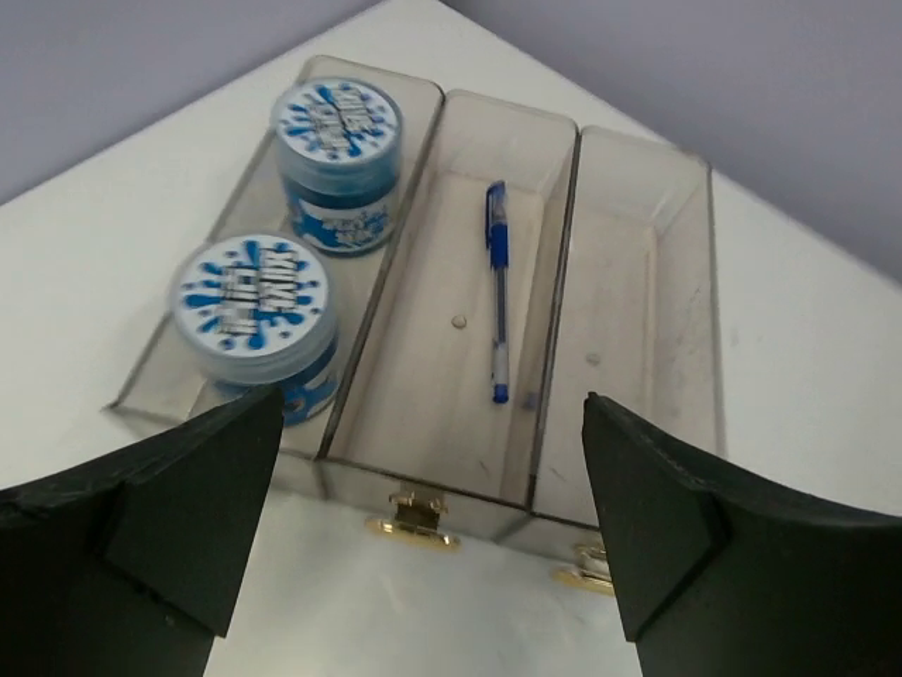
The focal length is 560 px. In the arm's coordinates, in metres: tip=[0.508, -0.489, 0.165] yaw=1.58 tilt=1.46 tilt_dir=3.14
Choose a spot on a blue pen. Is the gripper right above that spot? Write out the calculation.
Blue pen: at (496, 217)
Going straight down, the gripper lands at: (406, 493)
Error right in the picture ≈ 0.047 m
Error up in the picture ≈ 0.178 m
Picture right, in the arm's axes = (cos(yaw), sin(yaw)) = (cos(1.58), sin(1.58)) = (-0.009, 1.000)
Picture up, in the arm's axes = (-sin(yaw), cos(yaw)) = (-1.000, -0.009)
Move = error right · picture right + error up · picture up = 0.047 · (-0.009, 1.000) + 0.178 · (-1.000, -0.009) = (-0.178, 0.045) m
Target = tip + move = (0.508, -0.489) + (-0.178, 0.045) = (0.330, -0.444) m
Length of the move = √((-0.178)² + 0.045²) = 0.184 m
Lined up (within 0.02 m)? 0.184 ≥ 0.02, so no
